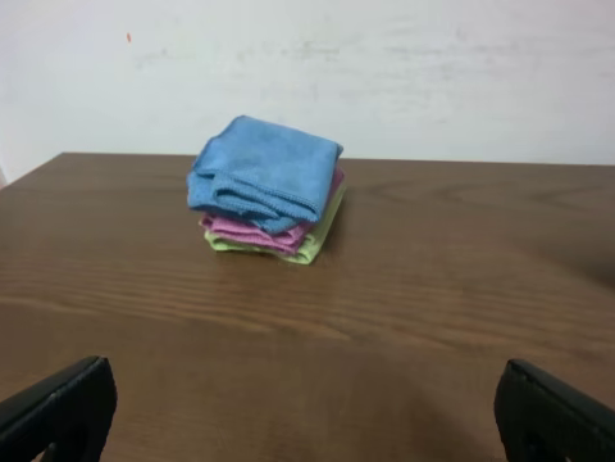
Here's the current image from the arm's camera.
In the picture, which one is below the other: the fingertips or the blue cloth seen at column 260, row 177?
The fingertips
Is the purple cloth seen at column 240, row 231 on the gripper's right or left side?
Left
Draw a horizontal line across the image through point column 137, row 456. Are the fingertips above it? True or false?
True
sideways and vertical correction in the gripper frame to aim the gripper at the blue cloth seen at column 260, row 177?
3.7 cm to the left and 5.0 cm down
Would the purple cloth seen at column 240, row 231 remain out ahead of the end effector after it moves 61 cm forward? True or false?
False
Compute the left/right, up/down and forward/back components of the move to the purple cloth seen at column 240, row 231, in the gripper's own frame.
5.7 cm to the left, 9.9 cm down and 27.9 cm forward
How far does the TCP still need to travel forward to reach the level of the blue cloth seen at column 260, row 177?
About 28.9 cm
